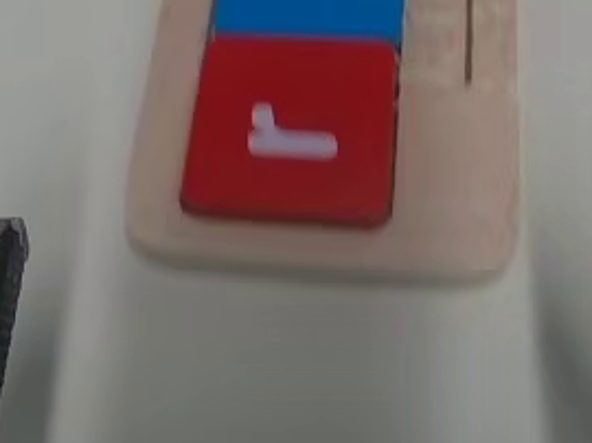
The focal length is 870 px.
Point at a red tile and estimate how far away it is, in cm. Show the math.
Location: (292, 115)
Edge pixels: (194, 126), (393, 135)
Size in the image = sqrt((393 - 194)^2 + (135 - 126)^2) = 199 px
Physical size ≈ 3.1 cm
Depth = focal length * physical size / size in the image = 870 * 3.1 / 199 = 13.6 cm
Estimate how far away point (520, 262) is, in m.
0.13
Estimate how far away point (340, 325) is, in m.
0.13
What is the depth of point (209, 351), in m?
0.13
